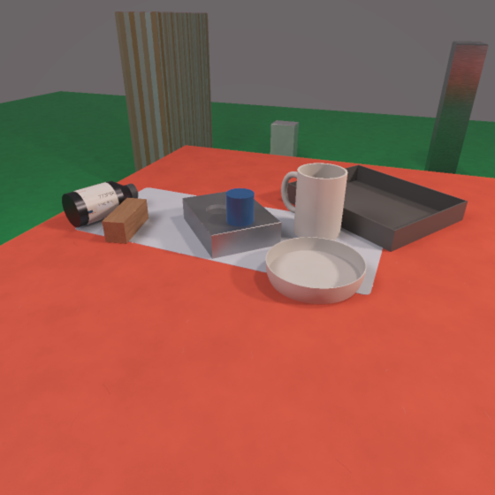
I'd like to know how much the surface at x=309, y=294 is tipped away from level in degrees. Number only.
82
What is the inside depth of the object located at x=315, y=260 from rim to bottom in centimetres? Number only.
2.0
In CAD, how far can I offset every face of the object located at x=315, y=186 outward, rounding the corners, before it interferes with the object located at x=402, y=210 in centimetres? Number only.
0.6
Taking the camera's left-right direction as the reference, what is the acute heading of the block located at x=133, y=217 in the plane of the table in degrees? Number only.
81
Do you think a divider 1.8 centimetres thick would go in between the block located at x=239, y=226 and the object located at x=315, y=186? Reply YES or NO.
YES
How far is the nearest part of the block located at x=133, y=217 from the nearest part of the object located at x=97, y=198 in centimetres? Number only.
0.5
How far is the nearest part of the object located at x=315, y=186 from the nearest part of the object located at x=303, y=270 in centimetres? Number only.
3.6
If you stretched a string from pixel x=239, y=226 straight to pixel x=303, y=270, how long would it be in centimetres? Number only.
11.4
